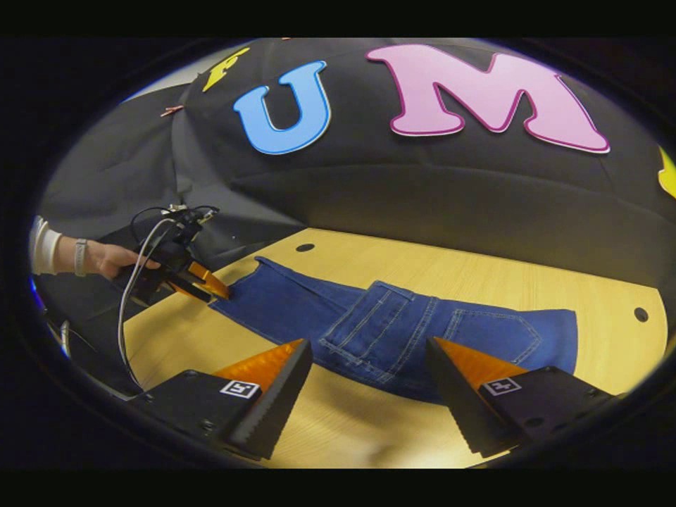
the surface at <298, 231> vs the surface at <480, 393> nearer camera: The surface at <480, 393>.
which farther the surface at <465, 372> or the surface at <405, 403>: The surface at <405, 403>.
the surface at <505, 113> distance to camera: 19.7 cm.
camera depth of the surface at <459, 129>: 26.5 cm.
the surface at <324, 148> depth value: 44.5 cm.
